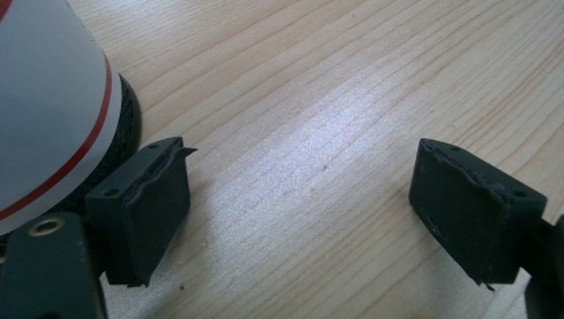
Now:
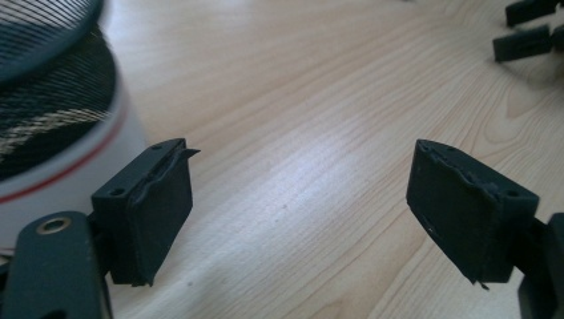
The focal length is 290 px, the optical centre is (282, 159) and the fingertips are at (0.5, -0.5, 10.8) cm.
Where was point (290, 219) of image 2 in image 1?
[334, 188]
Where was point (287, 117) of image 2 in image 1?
[327, 36]
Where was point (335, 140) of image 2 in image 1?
[400, 66]
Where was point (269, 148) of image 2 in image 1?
[300, 81]
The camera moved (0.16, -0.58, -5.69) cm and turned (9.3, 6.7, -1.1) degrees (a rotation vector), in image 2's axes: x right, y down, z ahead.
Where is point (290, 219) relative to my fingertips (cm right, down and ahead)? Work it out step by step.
Same point in image 1: (334, 188)
Lens distortion: small
Corrected for the turn = (334, 188) rotated by (-9.3, -6.7, 1.1) degrees = (299, 237)
Shift in y = 237 - 219 = 18 px
Pixels from centre = 237 - 159 = 78 px
Depth = (focal length · move down - pixels from centre · move ahead) / shift = (290 · (-0.58) - 78 · (-5.69)) / 18 = (-168.2 - (-443.82)) / 18 = 275.62 / 18 = 15.3 cm
Right of the camera = (x - centre x) · depth / focal length = (290 - 282) · 15.3 / 290 = 0.4 cm
Down from the camera = (y - centre y) · depth / focal length = (219 - 159) · 15.3 / 290 = 3.2 cm
From the fingertips = (right, down, depth) - fingertips = (0.4, 3.2, 15.3) - (0.5, -0.5, 10.8) = (-0.1, 3.7, 4.5) cm
If I closed now, would that point be between the fingertips? no
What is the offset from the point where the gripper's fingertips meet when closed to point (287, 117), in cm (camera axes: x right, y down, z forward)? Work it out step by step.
Same point in image 1: (327, 36)
Lens distortion: small
Corrected for the turn = (327, 36) rotated by (-9.3, -6.7, 1.1) degrees = (293, 90)
Shift in y = 90 - 117 = -27 px
Pixels from centre = 90 - 159 = -69 px
Depth = (focal length · move down - pixels from centre · move ahead) / shift = (290 · (-0.58) - (-69) · (-5.69)) / (-27) = (-168.2 - 392.61) / (-27) = -560.81 / (-27) = 20.8 cm
Right of the camera = (x - centre x) · depth / focal length = (287 - 282) · 20.8 / 290 = 0.4 cm
Down from the camera = (y - centre y) · depth / focal length = (117 - 159) · 20.8 / 290 = -3.0 cm
From the fingertips = (right, down, depth) - fingertips = (0.4, -3.0, 20.8) - (0.5, -0.5, 10.8) = (-0.1, -2.5, 10.0) cm
If I closed now, would that point be between the fingertips? no
